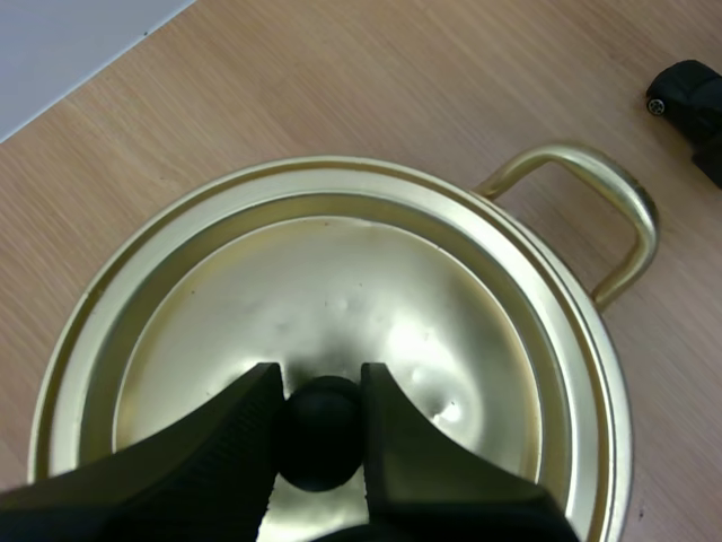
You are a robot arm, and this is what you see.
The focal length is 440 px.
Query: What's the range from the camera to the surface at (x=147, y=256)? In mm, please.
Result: 143 mm
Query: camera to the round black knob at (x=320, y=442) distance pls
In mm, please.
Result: 114 mm
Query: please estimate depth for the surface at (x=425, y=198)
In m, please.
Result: 0.146 m
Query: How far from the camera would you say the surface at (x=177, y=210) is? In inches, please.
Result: 5.8 in
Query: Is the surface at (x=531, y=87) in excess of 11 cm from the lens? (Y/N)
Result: Y
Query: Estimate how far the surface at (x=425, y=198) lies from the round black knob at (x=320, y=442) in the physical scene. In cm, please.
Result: 8.2 cm
